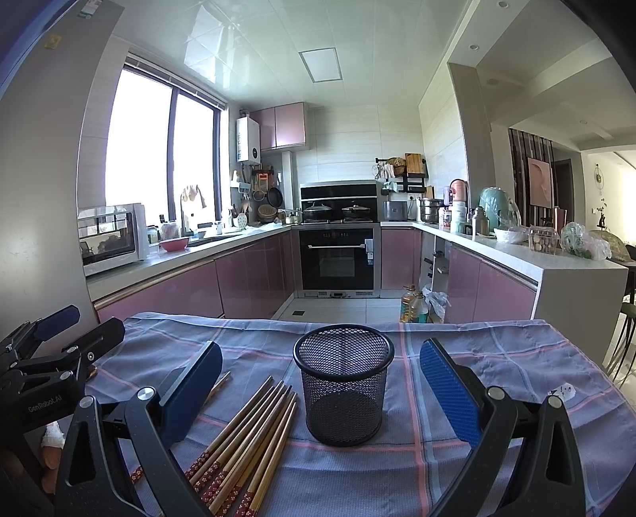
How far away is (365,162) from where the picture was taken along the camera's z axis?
105.18 inches

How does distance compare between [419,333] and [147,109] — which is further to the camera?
[147,109]

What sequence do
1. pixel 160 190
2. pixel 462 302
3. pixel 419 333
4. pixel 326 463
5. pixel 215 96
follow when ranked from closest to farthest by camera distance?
1. pixel 326 463
2. pixel 419 333
3. pixel 462 302
4. pixel 160 190
5. pixel 215 96

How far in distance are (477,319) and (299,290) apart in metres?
1.972

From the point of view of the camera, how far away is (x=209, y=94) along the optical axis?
1.689 m

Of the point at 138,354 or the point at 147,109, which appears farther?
the point at 147,109

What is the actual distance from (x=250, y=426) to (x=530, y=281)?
0.747m

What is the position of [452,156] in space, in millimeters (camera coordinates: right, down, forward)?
(1138, -1019, 1694)

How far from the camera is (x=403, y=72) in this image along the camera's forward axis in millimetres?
1596

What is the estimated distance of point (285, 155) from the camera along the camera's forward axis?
2733 millimetres

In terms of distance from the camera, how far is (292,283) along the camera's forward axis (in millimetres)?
2613

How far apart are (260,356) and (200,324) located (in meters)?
0.184

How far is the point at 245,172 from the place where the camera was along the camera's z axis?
8.091 feet

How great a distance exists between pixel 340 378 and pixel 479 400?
0.390ft

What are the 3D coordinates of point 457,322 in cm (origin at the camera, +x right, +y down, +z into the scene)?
(74.1, 25.6, 114.5)

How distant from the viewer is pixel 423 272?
2056 mm

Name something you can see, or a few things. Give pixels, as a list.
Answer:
- upright mesh cup (344, 382)

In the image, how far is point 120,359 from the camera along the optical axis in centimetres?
30.5
